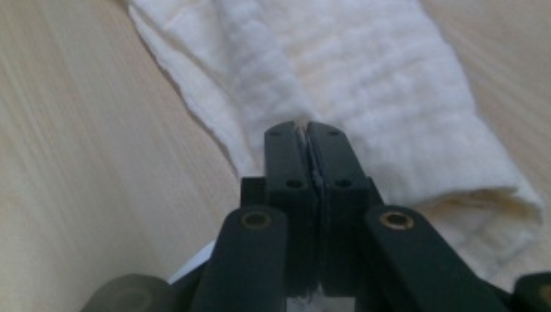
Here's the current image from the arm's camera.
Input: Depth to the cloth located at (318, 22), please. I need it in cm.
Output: 12.6 centimetres.
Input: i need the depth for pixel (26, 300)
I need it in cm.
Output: 11.6 centimetres.
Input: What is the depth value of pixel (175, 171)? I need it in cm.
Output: 12.5 centimetres.
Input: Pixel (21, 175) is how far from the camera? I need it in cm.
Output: 13.1 centimetres.
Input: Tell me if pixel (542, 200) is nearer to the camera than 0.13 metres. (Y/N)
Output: Y.
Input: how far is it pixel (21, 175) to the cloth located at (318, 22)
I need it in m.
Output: 0.110 metres.
